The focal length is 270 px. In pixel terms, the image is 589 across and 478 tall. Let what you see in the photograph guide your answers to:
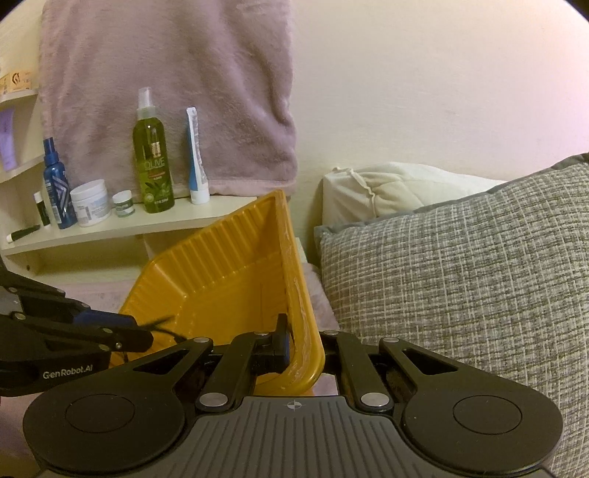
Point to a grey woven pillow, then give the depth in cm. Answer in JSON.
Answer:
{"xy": [460, 294], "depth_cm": 20.7}

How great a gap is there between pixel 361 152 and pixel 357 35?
205mm

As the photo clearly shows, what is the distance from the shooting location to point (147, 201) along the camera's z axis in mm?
333

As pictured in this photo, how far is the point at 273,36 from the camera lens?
0.276 m

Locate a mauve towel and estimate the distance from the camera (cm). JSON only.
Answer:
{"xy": [166, 85], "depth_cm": 29.0}

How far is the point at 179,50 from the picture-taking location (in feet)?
0.876

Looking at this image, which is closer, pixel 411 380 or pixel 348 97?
pixel 411 380

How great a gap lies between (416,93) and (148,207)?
0.467 meters

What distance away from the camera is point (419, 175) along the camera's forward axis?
0.339 metres

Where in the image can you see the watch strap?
[165,331]

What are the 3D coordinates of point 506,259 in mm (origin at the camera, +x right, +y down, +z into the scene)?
(183, 4, 190)

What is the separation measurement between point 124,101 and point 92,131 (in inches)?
2.69

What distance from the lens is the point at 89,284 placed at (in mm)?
346

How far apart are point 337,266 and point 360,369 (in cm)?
26.2

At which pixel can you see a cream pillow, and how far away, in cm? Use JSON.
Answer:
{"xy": [398, 191], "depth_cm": 33.5}

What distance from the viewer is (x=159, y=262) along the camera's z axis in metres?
0.299

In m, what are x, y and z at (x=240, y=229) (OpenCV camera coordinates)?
(-0.060, -0.027, 0.289)

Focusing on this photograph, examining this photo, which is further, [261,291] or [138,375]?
[261,291]

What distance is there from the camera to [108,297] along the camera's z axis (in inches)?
12.80

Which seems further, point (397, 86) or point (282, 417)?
point (397, 86)

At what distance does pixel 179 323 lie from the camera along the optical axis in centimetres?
27.1
